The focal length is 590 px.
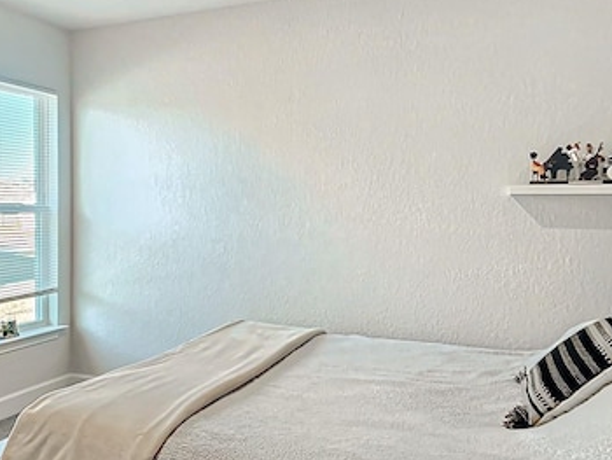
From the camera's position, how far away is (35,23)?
3.71m

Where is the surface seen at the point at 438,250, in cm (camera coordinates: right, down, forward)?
(70, 11, 325)

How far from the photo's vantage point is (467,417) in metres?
1.98

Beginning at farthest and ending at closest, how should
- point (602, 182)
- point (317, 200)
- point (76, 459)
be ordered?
point (317, 200)
point (602, 182)
point (76, 459)

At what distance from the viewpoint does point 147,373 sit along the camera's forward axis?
2.21 m

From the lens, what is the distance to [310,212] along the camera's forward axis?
350 cm

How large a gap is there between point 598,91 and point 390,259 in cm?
132

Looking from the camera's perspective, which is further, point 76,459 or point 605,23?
point 605,23

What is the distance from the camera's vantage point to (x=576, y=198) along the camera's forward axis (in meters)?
3.02

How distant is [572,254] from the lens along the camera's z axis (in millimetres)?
3039

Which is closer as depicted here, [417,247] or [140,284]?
[417,247]

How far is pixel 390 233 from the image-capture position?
10.9 ft

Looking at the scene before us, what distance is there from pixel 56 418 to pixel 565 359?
164cm

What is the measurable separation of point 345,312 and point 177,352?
1.19 meters

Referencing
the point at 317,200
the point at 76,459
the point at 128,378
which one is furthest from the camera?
the point at 317,200

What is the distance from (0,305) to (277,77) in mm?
2239

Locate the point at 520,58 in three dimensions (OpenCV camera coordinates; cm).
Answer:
(108, -88, 309)

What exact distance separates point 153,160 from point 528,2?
93.7 inches

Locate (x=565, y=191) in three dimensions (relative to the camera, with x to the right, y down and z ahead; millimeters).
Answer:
(1201, -183, 2861)

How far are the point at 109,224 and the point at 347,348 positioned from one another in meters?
2.02

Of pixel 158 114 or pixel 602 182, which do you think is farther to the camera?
pixel 158 114

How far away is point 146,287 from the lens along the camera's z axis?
389cm

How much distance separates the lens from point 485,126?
10.4 feet
